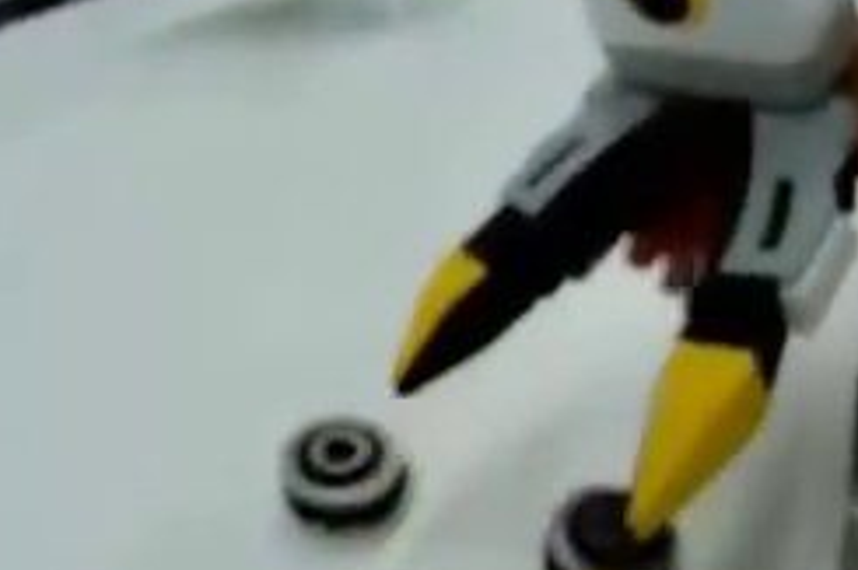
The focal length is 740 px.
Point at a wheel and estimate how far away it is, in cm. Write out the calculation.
Pixel: (341, 473)
Opposite edges: (285, 473), (407, 473)
Apparent size = 407 - 285 = 122 px
True size ~ 4.1 cm
Depth = focal length * true size / apparent size = 740 * 4.1 / 122 = 24.9 cm
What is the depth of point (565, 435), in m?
0.285
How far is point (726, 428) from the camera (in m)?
0.167
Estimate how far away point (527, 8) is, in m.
0.867
